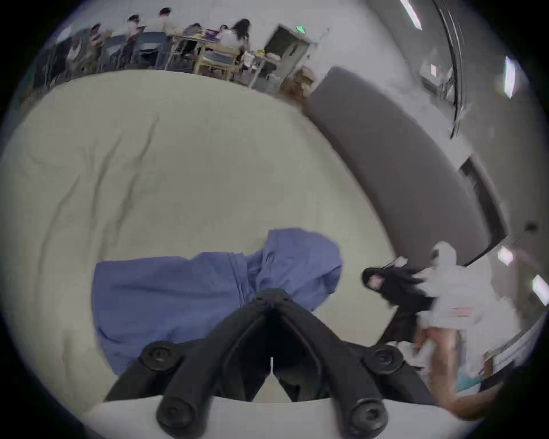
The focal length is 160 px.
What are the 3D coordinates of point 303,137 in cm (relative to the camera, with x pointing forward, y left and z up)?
(75.8, -14.7, 42.3)

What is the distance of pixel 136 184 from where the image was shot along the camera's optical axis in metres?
0.221

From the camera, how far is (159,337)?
130 millimetres

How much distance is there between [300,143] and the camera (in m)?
0.692

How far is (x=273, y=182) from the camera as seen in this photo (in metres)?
0.427

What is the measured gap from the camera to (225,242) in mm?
268

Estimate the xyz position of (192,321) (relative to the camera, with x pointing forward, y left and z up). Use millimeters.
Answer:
(165, 105, -129)

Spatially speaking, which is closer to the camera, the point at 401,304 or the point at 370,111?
the point at 401,304

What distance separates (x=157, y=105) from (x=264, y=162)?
1.379ft

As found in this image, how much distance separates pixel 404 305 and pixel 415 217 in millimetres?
638

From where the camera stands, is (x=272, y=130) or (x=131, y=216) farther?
(x=272, y=130)

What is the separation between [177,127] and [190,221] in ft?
0.983

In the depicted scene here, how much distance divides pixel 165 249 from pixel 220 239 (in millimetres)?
94

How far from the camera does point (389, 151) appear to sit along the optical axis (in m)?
0.651

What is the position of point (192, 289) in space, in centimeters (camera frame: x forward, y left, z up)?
(19.0, 11.2, -9.5)

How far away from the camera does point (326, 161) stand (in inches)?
29.18

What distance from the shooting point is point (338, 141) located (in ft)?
2.958

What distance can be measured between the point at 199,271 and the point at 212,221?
9.8cm

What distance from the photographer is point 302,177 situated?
0.525m

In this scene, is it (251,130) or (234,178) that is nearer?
(234,178)

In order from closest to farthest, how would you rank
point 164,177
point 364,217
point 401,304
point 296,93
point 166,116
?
point 401,304, point 164,177, point 166,116, point 364,217, point 296,93

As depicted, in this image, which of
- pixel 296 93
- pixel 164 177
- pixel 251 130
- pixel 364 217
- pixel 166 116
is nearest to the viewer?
pixel 164 177

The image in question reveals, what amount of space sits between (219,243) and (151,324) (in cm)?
16.6
